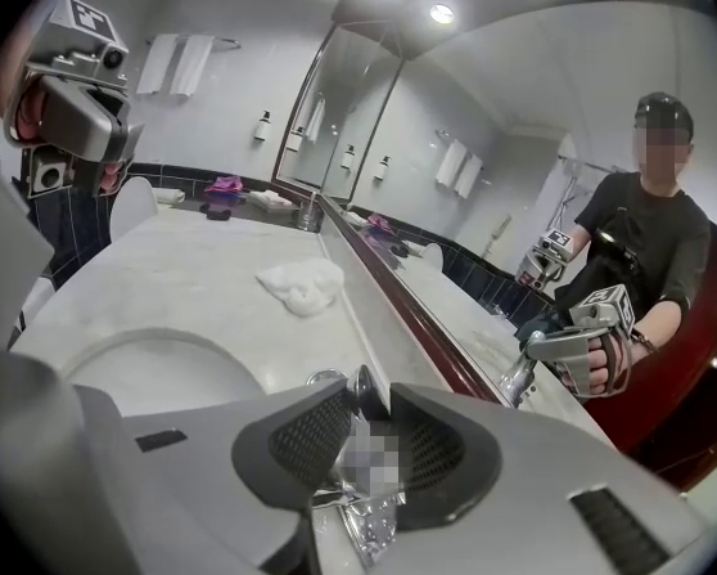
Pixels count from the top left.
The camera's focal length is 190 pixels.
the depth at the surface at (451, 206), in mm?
~1478 millimetres
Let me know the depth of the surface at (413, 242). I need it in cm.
~162.3 centimetres
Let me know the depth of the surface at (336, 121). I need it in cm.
~129.0 centimetres
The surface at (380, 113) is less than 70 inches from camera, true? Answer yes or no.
yes
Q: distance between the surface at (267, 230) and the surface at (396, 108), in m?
~1.147 metres
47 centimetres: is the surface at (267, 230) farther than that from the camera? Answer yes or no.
yes
